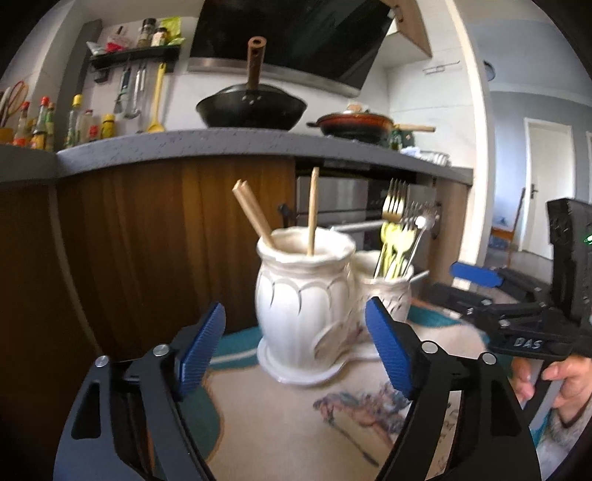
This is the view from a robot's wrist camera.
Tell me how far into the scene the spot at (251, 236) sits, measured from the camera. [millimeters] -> approx. 428mm
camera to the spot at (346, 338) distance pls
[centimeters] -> approx. 20.4cm
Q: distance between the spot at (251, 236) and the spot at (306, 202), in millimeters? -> approx. 133mm
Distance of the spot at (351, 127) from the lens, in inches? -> approx. 29.6in
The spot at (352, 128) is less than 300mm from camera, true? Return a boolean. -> false
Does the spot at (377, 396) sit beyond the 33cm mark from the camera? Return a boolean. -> false
